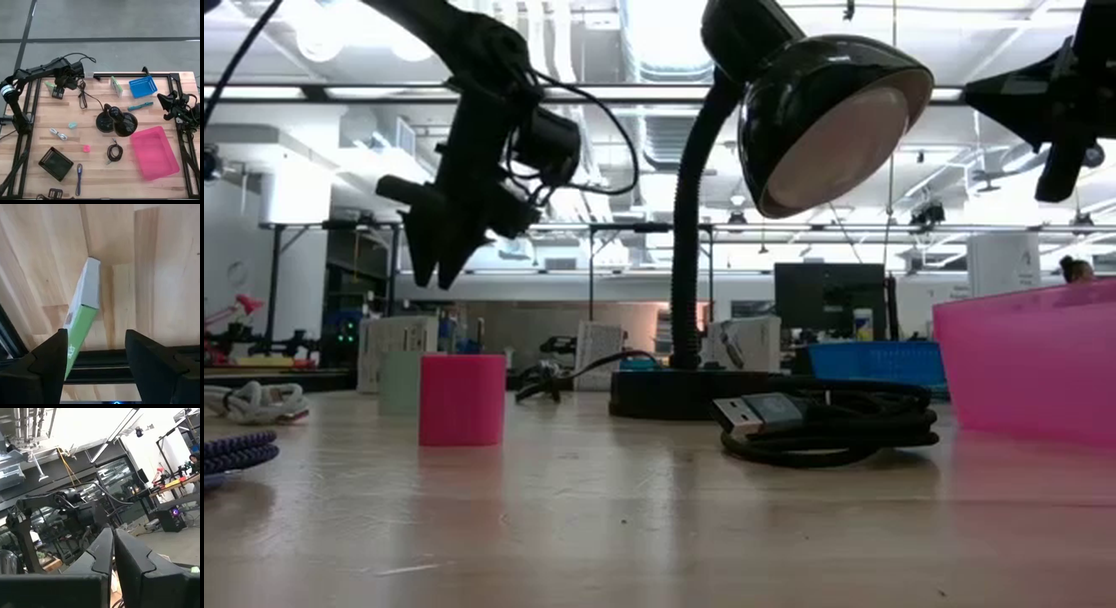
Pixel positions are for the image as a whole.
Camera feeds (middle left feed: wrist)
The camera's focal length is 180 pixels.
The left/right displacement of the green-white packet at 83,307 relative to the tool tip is 0.3 inches left.
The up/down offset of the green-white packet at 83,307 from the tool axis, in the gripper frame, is 0.4 inches up.
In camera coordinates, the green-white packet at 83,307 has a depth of 5.1 inches.
